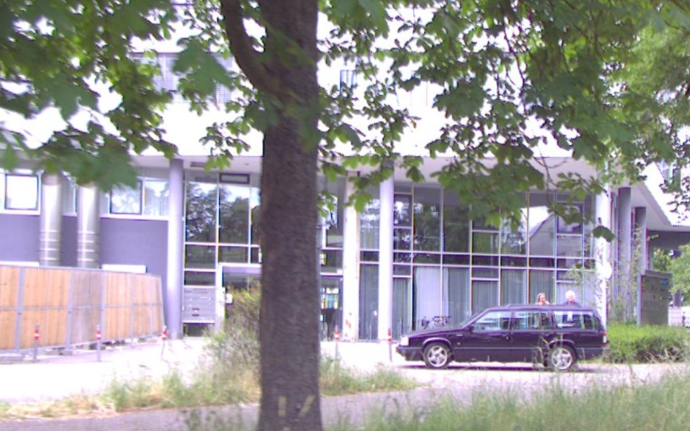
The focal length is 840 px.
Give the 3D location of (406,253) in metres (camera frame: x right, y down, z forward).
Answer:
(2.46, 1.50, 33.75)

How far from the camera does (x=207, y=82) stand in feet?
10.7

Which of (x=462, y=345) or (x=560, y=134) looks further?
(x=462, y=345)

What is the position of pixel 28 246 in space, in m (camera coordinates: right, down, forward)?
(-11.62, 1.14, 31.29)

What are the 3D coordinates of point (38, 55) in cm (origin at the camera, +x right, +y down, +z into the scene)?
(-101, -50, 288)

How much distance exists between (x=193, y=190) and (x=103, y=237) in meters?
5.75

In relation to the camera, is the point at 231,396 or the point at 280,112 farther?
the point at 231,396

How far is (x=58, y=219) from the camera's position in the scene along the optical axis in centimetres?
3066

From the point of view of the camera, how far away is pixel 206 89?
10.7ft

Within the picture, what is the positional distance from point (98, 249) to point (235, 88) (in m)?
29.6

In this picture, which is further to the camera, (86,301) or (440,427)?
(86,301)

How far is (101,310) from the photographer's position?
936 inches

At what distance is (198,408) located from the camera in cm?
561

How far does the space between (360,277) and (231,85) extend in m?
30.1

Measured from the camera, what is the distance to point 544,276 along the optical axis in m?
35.1

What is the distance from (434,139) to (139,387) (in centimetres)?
525

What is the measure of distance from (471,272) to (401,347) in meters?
16.0

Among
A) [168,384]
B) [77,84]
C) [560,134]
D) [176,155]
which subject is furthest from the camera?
[168,384]

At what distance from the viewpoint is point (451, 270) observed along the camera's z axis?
3449 cm

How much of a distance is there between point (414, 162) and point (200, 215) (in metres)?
36.0

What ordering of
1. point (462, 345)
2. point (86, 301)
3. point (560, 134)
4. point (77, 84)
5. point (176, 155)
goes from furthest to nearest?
point (86, 301) > point (462, 345) > point (176, 155) > point (560, 134) > point (77, 84)

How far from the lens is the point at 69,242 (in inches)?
1244

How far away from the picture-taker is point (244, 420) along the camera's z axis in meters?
5.14
